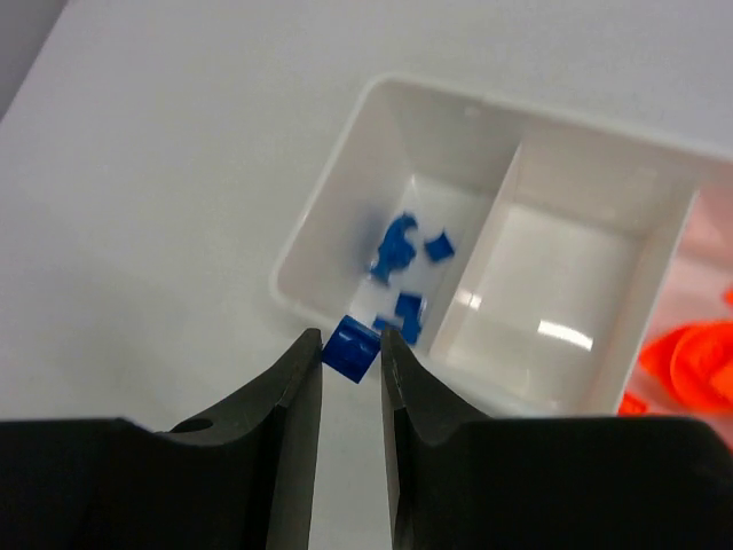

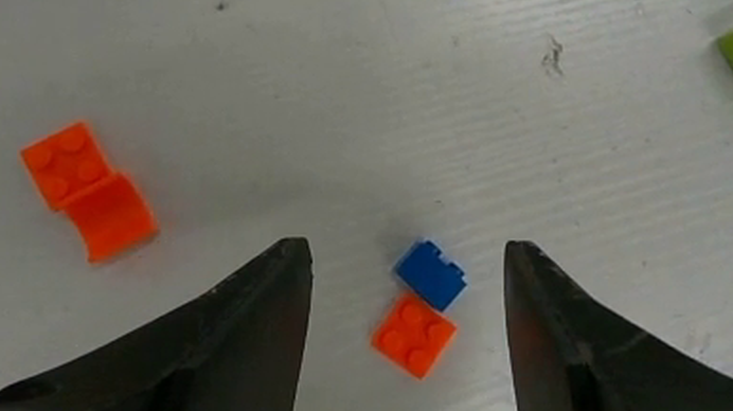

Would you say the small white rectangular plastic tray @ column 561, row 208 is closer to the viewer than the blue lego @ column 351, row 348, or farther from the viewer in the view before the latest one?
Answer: farther
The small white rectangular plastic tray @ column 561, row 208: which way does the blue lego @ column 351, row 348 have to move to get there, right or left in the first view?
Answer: right
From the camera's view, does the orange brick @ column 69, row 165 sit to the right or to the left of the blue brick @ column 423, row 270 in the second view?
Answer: left
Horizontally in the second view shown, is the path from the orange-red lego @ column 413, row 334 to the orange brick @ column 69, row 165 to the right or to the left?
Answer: left
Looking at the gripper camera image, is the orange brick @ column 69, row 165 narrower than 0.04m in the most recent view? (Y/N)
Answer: Y
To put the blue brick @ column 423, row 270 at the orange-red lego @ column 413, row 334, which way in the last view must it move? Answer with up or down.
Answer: down
